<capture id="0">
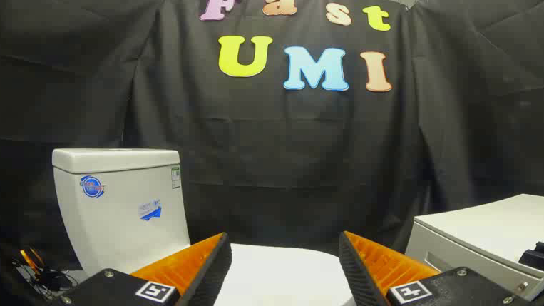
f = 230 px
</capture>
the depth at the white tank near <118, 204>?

~0.41 meters

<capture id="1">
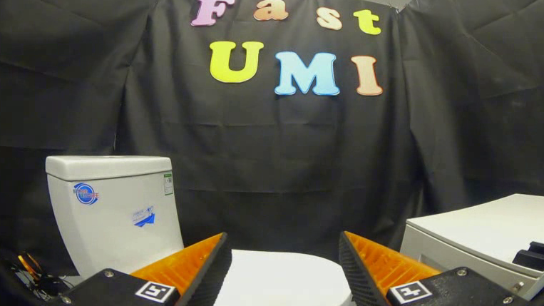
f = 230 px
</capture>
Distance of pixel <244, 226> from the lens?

~1.25 meters

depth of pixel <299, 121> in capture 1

~1.26 meters

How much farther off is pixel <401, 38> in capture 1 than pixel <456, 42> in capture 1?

~0.49 meters

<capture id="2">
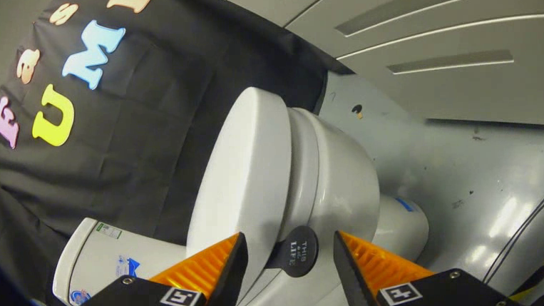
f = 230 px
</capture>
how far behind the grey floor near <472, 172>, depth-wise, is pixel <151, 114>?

~0.61 meters

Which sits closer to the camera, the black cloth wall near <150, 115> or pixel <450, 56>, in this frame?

pixel <450, 56>

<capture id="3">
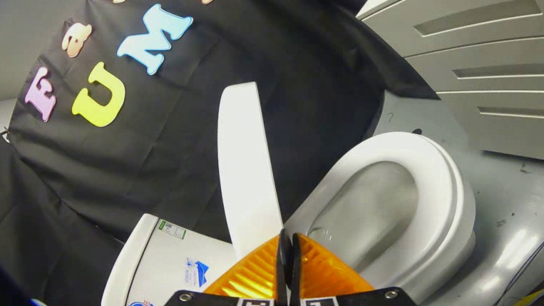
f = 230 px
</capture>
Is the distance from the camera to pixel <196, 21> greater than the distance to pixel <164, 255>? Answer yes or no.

yes

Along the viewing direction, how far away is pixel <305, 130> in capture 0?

~1.25 meters

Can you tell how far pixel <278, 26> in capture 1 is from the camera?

~1.33 meters

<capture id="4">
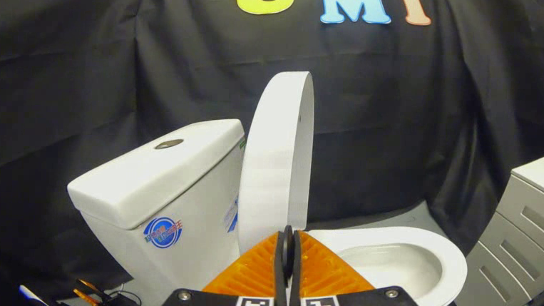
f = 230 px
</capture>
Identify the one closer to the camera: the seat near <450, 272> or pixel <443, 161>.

the seat near <450, 272>

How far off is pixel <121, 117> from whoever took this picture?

~0.92 meters

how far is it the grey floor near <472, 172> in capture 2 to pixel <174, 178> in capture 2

~1.24 meters

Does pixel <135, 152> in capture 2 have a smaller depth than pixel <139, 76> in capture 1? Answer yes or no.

yes

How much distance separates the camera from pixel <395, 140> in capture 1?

~1.21 meters

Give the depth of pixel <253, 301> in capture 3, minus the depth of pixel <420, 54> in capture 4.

-0.86 meters

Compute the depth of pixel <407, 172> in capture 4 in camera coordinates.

~1.18 meters

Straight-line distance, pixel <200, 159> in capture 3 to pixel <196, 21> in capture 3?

~0.84 meters

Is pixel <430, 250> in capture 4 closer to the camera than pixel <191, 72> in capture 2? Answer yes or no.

yes

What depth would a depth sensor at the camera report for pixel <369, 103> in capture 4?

~1.05 meters

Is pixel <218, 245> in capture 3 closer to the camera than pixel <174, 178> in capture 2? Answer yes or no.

yes

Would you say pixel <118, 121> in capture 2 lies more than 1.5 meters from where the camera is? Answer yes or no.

no

